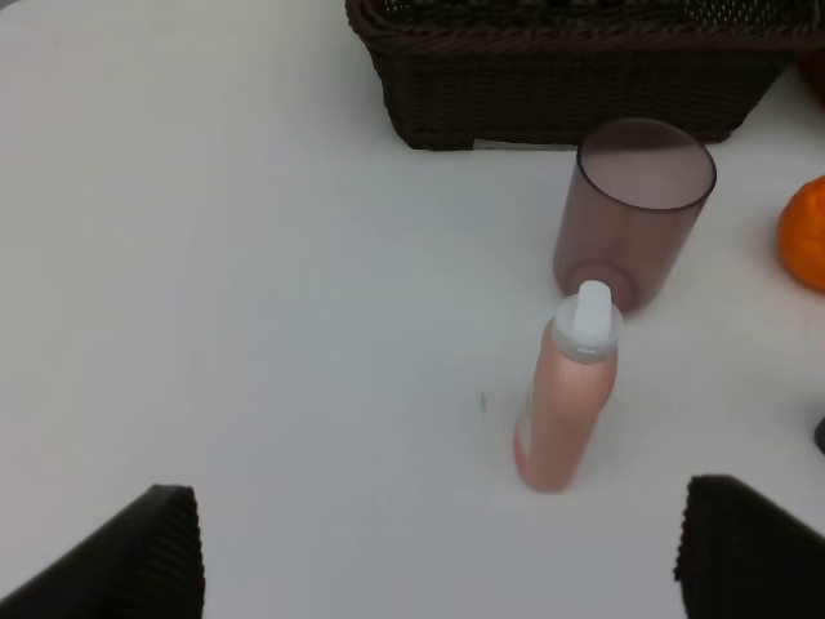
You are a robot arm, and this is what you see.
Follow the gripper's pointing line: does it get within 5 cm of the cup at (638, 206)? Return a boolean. false
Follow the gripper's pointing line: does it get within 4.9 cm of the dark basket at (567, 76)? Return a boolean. false
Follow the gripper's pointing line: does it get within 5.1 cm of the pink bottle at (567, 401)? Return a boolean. false
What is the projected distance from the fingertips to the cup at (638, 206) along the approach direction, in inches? 10.4 in.
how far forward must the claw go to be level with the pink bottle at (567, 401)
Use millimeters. 191 mm or so.
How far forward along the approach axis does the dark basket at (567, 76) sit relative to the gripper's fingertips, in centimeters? 39.3 cm forward.
